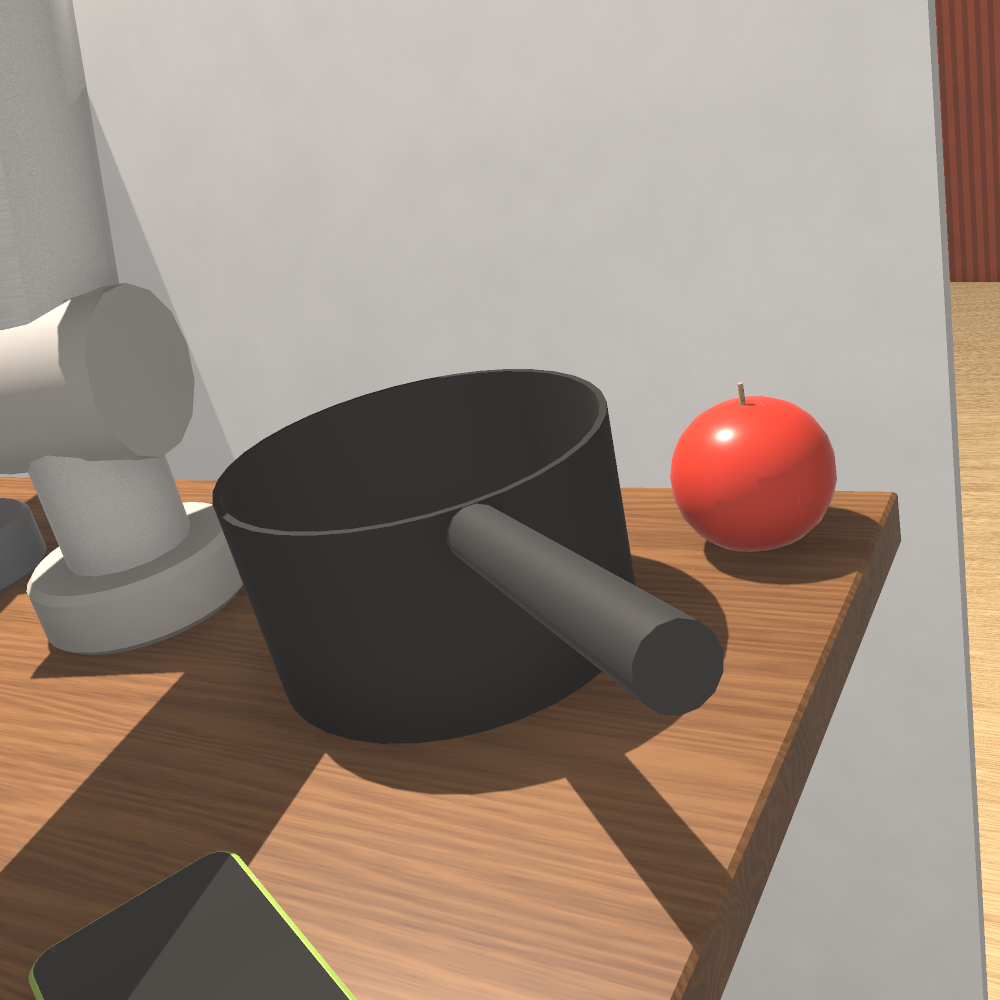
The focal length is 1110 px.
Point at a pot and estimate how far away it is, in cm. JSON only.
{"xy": [407, 587], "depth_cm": 40.3}
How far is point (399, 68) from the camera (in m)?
0.67
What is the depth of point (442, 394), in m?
0.55
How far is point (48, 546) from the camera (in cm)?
72.2
